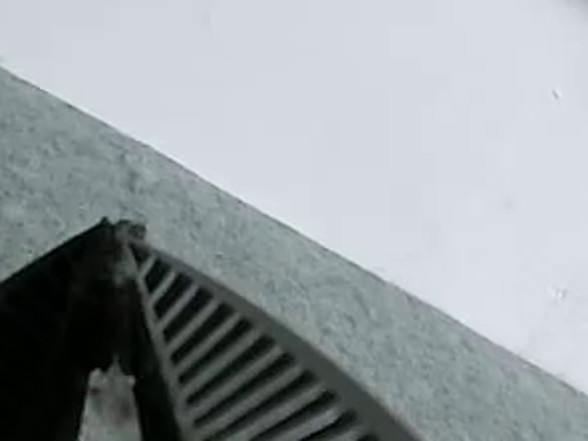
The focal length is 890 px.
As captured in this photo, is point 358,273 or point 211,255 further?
point 358,273

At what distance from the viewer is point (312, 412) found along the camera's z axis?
0.098 meters

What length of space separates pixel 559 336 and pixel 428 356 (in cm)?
13.9

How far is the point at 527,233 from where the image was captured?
0.580m

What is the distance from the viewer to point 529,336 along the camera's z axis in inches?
24.91

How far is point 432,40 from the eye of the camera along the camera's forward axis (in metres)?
0.485

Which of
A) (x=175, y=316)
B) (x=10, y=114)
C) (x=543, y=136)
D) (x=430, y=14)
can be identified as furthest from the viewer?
(x=543, y=136)

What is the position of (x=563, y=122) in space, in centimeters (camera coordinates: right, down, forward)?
(15.2, -5.7, 53.4)

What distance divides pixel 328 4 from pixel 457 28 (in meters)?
0.073

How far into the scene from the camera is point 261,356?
0.108 meters

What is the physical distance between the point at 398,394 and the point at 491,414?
8.6 centimetres

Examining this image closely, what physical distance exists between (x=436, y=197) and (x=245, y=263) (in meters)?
0.140

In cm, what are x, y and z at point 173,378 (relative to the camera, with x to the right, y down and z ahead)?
(-1.4, 1.8, 10.4)

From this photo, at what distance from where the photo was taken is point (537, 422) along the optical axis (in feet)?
1.895

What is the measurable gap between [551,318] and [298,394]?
0.553 metres

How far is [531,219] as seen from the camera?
1.882 feet

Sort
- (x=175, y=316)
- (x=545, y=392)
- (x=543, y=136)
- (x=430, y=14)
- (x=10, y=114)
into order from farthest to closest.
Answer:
(x=545, y=392) → (x=543, y=136) → (x=430, y=14) → (x=10, y=114) → (x=175, y=316)

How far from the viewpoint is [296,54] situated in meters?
0.473

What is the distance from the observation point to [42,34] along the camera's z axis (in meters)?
0.436

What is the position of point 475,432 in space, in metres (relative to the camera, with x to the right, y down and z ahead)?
(0.094, 0.111, 0.510)

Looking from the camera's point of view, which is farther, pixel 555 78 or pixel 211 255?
pixel 555 78

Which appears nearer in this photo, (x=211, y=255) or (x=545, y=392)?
(x=211, y=255)

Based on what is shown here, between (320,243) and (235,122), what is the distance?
0.102 meters
